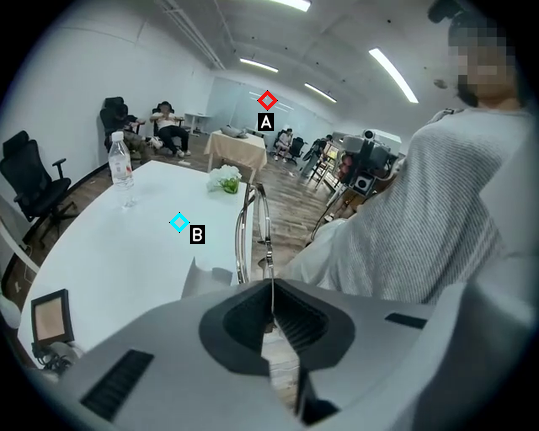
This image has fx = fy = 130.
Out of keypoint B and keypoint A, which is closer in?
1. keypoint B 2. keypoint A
1
